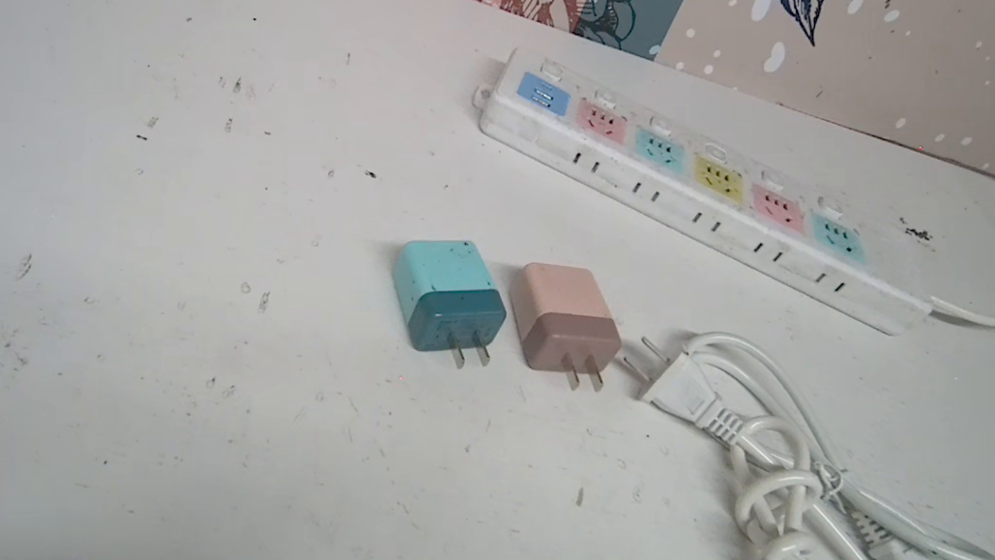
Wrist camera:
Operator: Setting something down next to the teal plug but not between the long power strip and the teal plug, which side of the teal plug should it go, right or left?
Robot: Left.
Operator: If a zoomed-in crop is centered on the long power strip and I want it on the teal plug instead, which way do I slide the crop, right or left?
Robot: Left.
